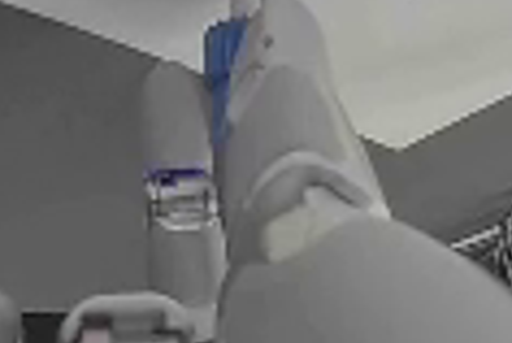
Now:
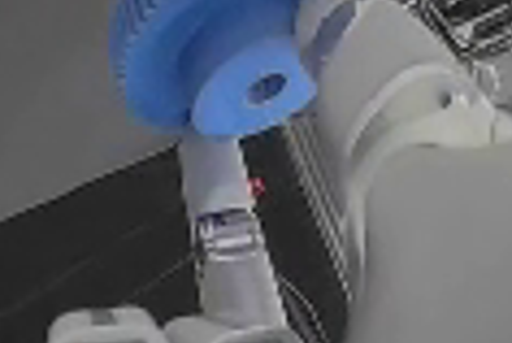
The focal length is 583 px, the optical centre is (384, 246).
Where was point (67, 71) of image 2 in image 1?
[136, 189]
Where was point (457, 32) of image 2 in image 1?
out of view
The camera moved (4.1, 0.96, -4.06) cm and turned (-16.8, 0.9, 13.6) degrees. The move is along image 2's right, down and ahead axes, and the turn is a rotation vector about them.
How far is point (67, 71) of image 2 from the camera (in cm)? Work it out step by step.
Match in image 1: (136, 189)
Lens distortion: too large to triangulate
Depth ≈ 27.7 cm
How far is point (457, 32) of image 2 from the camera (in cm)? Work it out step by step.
Match in image 1: out of view, so can't triangulate
Depth ≈ 69.4 cm
